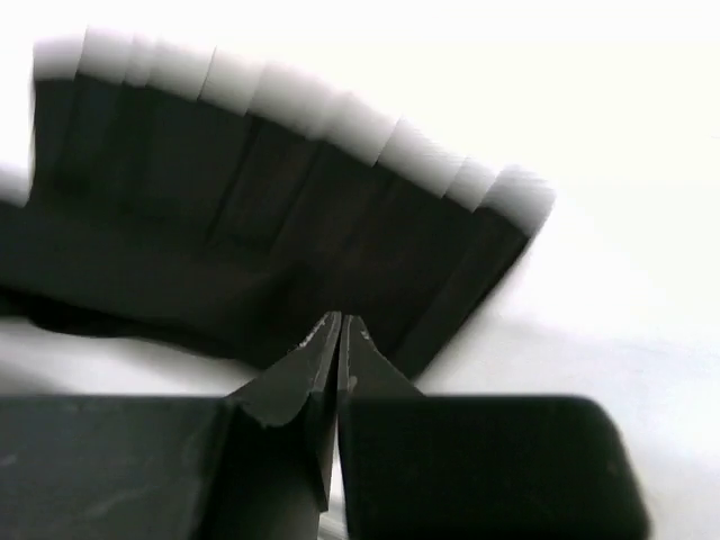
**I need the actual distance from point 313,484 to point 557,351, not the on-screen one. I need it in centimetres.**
25.2

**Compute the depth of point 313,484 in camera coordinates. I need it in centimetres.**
6.7

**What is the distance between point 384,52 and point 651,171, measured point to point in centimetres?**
19.4

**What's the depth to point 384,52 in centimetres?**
31.5

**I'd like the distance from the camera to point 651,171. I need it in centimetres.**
26.2

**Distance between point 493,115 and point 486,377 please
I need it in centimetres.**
17.5

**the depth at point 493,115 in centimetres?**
29.2

